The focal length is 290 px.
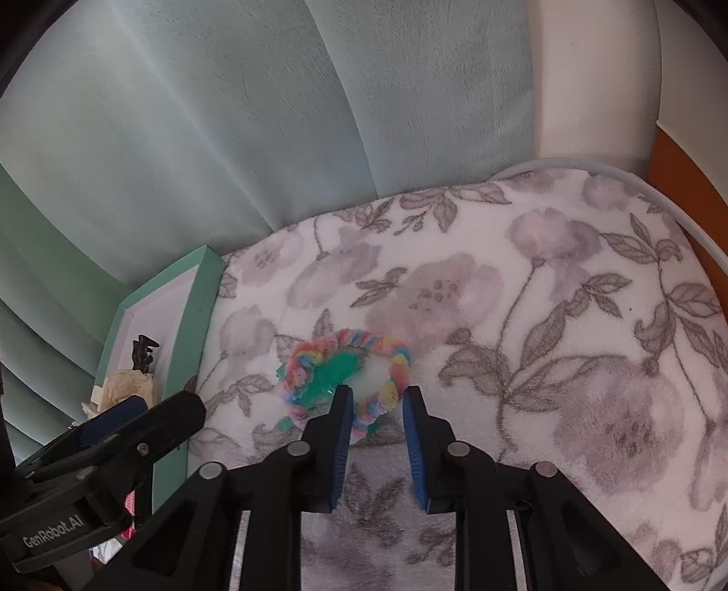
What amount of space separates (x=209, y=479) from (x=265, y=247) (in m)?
0.218

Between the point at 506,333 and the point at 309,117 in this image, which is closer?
the point at 506,333

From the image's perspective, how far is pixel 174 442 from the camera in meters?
0.087

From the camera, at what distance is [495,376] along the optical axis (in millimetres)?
122

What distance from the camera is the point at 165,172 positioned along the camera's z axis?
188 millimetres

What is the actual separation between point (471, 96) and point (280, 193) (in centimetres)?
16.1

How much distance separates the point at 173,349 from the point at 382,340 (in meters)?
0.164

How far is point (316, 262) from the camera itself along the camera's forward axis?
0.710ft

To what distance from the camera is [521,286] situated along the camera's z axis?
141mm

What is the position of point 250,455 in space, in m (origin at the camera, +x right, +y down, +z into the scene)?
(-0.070, 0.096, 0.148)

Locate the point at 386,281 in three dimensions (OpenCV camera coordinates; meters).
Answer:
(0.014, -0.009, 0.180)

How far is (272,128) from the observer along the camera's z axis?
0.558ft

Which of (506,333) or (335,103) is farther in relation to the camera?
(335,103)

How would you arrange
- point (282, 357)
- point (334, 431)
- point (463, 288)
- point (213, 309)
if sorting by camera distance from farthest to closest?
point (213, 309) > point (282, 357) > point (463, 288) > point (334, 431)

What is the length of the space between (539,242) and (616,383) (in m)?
0.094

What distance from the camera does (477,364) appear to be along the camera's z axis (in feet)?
0.425

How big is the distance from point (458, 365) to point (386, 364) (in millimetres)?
37

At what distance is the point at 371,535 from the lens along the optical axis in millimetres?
100

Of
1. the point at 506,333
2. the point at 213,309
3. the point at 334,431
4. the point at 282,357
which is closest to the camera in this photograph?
the point at 334,431

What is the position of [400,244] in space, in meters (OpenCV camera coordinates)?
(0.024, -0.035, 0.193)

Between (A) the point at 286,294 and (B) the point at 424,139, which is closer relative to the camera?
(B) the point at 424,139

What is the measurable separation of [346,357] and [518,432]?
0.093 m

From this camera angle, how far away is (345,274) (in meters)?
0.197
